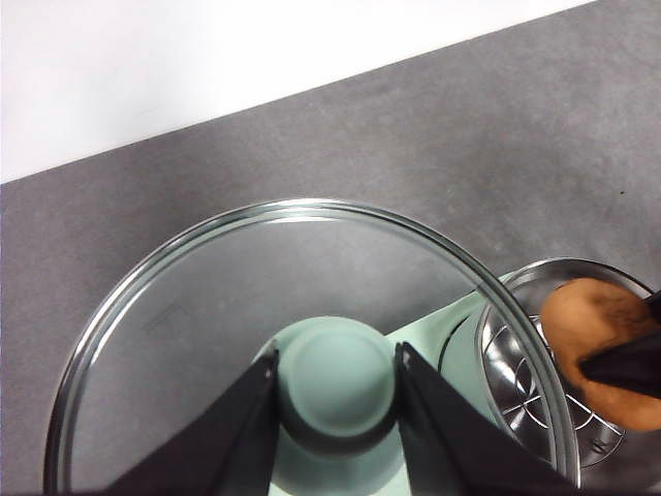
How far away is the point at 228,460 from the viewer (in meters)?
0.08

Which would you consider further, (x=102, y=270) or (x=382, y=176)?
(x=382, y=176)

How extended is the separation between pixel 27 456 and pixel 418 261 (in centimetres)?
37.0

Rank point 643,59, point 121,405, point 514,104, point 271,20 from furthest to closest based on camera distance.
point 643,59 → point 514,104 → point 271,20 → point 121,405

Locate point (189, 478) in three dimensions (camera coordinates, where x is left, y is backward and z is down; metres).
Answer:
(0.022, -0.070, 0.034)

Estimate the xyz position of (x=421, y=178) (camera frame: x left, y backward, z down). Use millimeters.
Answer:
(-94, -528, -79)

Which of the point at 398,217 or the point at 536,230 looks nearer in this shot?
the point at 398,217

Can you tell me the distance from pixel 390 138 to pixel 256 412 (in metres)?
0.49

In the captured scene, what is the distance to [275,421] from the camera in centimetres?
10.9

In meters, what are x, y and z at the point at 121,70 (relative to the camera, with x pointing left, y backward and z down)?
(0.196, -0.426, -0.160)

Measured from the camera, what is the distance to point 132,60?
16.67 inches

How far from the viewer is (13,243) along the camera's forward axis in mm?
438

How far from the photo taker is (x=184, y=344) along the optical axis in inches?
16.38

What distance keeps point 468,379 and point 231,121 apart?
1.259 feet

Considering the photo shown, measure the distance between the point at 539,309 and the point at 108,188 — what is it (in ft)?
1.35

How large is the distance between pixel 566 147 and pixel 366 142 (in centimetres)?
24.9

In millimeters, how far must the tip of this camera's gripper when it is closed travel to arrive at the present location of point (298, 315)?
326

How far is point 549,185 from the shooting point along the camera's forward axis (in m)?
0.55

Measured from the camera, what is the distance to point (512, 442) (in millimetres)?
77

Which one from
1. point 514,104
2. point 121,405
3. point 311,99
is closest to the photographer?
point 121,405

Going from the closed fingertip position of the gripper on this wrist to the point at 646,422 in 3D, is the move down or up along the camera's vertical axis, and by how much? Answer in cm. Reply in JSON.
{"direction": "down", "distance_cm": 5.7}

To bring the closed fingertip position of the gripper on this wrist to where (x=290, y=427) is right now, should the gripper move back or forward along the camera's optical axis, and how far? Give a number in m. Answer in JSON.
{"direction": "back", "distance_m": 0.019}

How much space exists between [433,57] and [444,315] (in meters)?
0.39

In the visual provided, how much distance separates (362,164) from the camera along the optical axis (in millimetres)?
526

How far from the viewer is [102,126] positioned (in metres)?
0.47

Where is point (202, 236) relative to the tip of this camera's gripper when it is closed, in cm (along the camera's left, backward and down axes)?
(4.9, -4.3, -3.4)

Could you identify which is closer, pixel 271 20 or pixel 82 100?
pixel 82 100
